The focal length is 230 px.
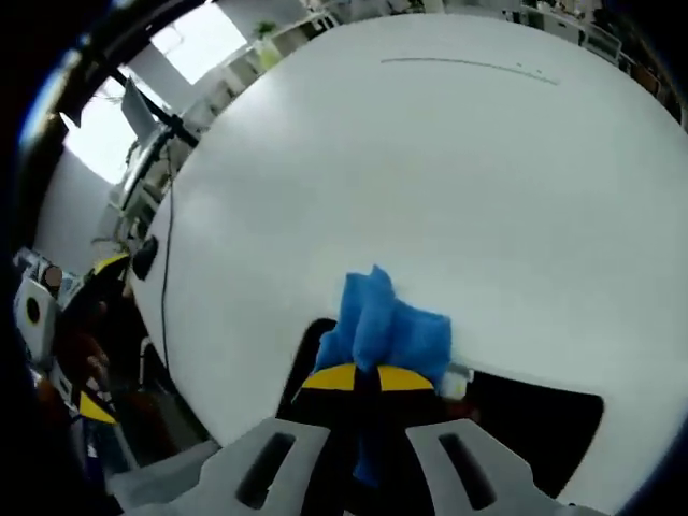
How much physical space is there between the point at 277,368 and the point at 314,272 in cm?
8.0

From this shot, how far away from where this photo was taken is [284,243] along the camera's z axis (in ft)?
0.622

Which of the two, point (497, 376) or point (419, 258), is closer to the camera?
point (497, 376)

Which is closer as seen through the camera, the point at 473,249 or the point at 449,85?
the point at 473,249

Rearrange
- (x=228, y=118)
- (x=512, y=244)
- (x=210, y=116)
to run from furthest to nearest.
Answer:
(x=210, y=116), (x=228, y=118), (x=512, y=244)

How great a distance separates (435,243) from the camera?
0.145 m

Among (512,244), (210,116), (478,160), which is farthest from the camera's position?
(210,116)

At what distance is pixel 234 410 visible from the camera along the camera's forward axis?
152 millimetres

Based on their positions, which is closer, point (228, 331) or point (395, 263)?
point (395, 263)

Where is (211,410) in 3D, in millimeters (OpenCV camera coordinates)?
(-147, 152, 161)

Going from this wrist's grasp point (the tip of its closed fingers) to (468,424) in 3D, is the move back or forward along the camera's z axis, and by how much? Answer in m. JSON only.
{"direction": "back", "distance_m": 0.076}

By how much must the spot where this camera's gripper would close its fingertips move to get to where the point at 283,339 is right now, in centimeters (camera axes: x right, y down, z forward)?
(-6.5, 0.3, 3.1)

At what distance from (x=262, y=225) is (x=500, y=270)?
0.206 meters

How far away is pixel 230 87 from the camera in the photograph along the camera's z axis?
9.852 ft

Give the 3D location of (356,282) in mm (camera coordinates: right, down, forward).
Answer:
(1, 11, 129)

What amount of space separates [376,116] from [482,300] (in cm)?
21.0

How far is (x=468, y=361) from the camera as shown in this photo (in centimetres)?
11.3

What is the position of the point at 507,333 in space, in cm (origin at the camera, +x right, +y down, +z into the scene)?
(9.3, 4.3, 10.9)

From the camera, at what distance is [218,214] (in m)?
0.250

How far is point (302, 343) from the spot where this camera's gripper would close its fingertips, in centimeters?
5.2

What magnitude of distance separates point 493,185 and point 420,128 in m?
0.092

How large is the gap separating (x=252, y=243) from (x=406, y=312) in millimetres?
162

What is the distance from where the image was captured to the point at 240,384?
159 mm

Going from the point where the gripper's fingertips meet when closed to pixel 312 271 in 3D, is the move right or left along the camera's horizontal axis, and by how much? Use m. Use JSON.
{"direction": "left", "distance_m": 0.043}

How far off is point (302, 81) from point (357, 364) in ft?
1.569

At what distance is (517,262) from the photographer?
12.0 cm

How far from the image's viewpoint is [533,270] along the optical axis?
0.114 meters
